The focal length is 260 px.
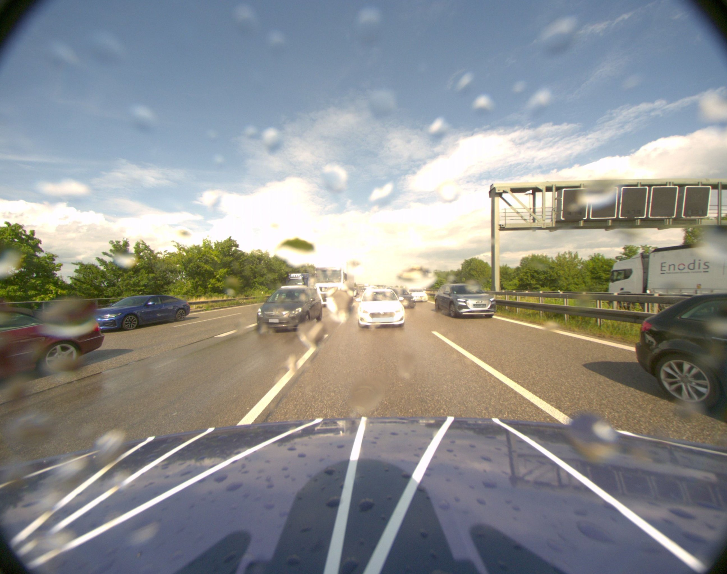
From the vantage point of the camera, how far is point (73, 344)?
5293mm

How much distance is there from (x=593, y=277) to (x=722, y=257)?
32874mm

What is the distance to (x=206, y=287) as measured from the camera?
31829mm

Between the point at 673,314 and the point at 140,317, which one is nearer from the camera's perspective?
the point at 673,314

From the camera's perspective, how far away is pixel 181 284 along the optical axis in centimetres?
2610

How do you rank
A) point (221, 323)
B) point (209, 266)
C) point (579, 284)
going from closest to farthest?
1. point (221, 323)
2. point (209, 266)
3. point (579, 284)

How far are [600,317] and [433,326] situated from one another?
506cm

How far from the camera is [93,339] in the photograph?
18.9 feet

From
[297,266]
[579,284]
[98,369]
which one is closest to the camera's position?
[98,369]

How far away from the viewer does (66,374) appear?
5158 millimetres

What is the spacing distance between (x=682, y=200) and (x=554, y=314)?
14629mm

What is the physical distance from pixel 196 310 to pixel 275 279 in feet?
95.0

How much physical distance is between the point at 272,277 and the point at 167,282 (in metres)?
20.5

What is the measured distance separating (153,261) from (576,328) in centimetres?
3354

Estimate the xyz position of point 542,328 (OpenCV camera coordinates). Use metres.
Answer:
(6.42, 1.41, 9.22)

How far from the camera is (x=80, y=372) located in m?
5.51

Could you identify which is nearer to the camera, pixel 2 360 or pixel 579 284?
pixel 2 360

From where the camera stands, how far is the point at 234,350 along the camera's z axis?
23.5ft

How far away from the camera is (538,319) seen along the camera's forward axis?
9.95 metres

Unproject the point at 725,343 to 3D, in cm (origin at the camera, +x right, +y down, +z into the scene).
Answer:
(424, 63, 300)

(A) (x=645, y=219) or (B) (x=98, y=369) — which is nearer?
(B) (x=98, y=369)

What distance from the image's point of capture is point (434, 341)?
24.8 ft

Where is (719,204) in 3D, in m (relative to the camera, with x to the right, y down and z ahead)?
(21.70, -5.24, 15.62)
